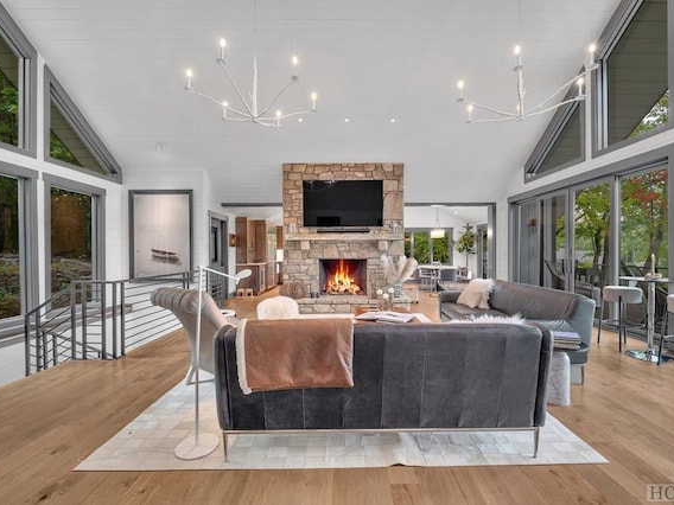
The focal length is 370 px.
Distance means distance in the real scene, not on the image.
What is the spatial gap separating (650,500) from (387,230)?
5950 millimetres

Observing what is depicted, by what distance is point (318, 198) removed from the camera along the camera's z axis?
7.47 m

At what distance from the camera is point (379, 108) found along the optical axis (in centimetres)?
609

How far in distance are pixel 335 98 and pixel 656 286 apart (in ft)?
16.9

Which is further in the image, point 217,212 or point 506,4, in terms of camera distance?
point 217,212

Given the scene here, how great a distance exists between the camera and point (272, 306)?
3064 millimetres

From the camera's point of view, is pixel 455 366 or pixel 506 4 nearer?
pixel 455 366

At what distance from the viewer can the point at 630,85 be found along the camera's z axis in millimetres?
4982

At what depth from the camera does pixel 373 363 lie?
2.05 m

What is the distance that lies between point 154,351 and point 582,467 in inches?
169

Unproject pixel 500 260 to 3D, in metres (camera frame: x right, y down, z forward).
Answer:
(3.84, 0.18, 8.58)

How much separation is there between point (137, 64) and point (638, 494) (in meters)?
6.88

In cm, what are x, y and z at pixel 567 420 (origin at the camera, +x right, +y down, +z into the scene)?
(166, 121, 261)

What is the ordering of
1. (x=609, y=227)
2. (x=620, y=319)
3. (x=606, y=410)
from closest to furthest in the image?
(x=606, y=410)
(x=620, y=319)
(x=609, y=227)

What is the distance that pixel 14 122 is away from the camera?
5.02 m

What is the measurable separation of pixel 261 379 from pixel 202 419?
104cm

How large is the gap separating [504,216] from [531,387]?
706 centimetres

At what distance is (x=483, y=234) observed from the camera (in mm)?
12814

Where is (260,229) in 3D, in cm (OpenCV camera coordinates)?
(-229, -69, 1110)

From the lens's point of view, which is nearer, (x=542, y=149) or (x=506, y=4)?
(x=506, y=4)

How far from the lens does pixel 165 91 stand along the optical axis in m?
5.78

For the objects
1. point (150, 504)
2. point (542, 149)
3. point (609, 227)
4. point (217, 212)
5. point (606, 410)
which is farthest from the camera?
point (217, 212)

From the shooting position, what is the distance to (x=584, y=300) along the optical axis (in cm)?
335
